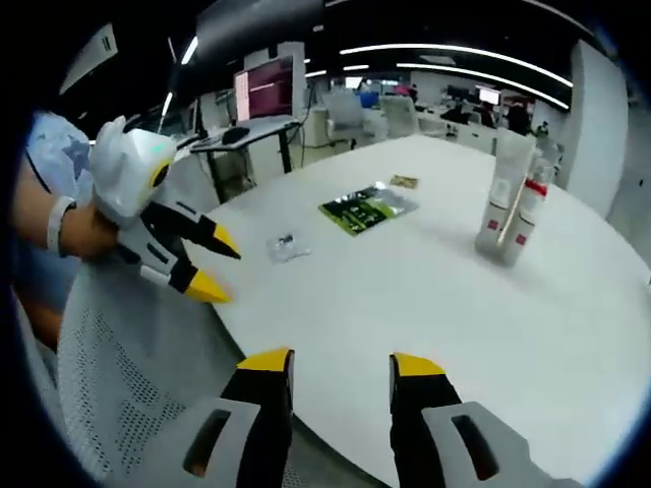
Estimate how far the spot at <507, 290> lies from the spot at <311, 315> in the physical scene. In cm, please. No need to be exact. 26
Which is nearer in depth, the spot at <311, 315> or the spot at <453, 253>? spot at <311, 315>
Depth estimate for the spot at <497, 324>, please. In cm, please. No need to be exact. 19
